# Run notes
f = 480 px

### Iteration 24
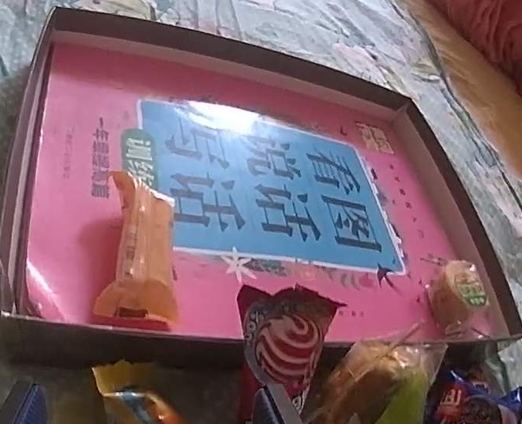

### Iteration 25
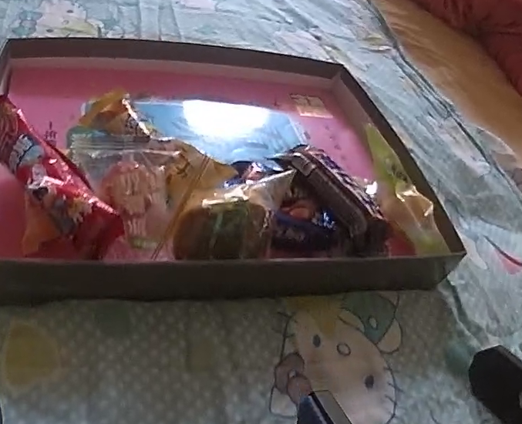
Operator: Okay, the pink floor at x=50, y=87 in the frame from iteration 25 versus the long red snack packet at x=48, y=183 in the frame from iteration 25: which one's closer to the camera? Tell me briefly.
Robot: The long red snack packet.
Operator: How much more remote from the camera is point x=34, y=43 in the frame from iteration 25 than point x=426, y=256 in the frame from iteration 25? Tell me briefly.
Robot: Close to 2.0 in.
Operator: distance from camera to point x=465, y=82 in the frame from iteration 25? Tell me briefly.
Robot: Looks like 24.5 in.
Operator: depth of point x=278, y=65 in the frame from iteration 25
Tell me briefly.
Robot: Roughly 16.3 in.
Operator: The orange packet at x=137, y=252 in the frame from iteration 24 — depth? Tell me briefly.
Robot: 7.3 in.
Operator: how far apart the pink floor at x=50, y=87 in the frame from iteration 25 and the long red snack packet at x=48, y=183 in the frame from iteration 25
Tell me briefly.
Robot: Close to 6.0 in.
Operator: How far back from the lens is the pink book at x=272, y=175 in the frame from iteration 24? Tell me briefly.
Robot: Looks like 11.4 in.
